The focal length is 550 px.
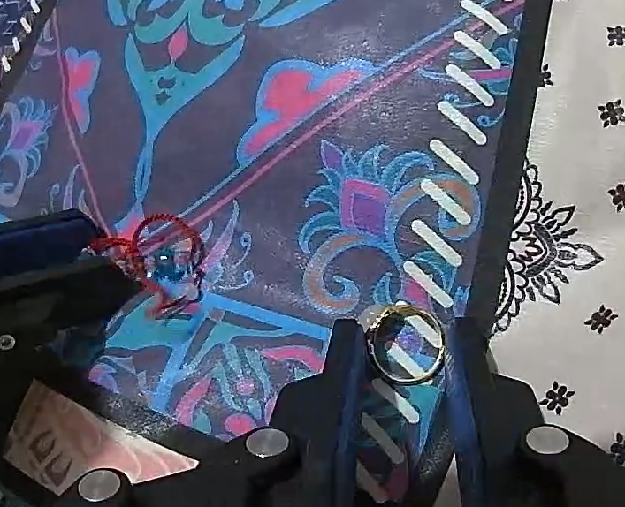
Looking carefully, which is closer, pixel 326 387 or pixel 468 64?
pixel 326 387

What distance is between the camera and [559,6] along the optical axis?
121 mm

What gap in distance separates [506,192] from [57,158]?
142 millimetres

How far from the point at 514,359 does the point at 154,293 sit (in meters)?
0.093

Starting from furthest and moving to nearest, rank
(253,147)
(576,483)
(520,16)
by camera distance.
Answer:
(253,147) → (520,16) → (576,483)

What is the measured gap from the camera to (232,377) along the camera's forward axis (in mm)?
128

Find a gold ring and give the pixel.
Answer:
(407,343)

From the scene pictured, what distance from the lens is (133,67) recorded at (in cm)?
16.4

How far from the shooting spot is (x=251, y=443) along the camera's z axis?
0.082m

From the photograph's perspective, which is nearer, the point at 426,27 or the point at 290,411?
the point at 290,411

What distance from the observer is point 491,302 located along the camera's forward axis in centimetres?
11.9

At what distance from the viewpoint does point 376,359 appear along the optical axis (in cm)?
12.3

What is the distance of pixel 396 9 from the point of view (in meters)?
0.134

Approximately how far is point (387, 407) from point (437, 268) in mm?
34

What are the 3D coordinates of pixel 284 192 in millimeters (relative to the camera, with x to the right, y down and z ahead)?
(-7, -16, 140)

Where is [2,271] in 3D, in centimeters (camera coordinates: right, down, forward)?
(-9.4, 0.7, 14.6)

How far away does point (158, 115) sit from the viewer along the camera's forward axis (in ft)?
0.515

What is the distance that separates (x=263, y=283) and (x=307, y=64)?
5.9 cm
